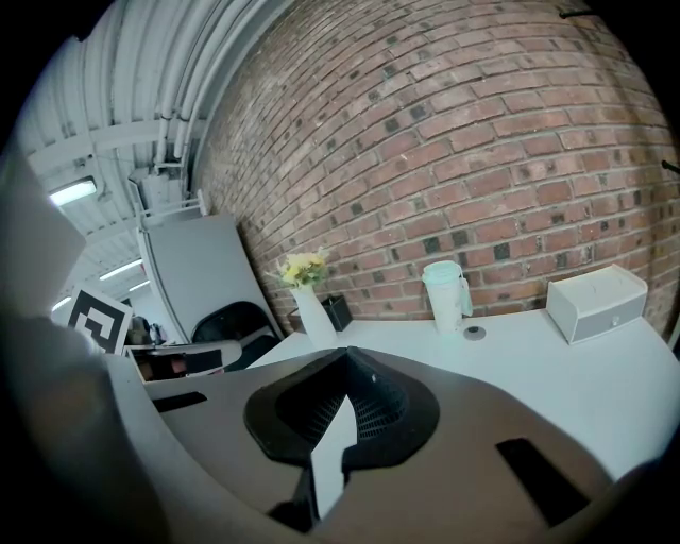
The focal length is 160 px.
Q: Is the spot at pixel (213, 181) out past 300 centimeters from the camera? Format: JSON
A: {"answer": false}
Q: Given the spot at pixel (455, 315) and the flowers near (303, 269), return the one closer to the camera. Format: JSON
A: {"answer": "spot at pixel (455, 315)"}
Q: What's the camera-distance offset of the spot at pixel (460, 366) beyond the spot at pixel (347, 369)? I need it in cm. Format: JSON
A: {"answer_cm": 17.2}
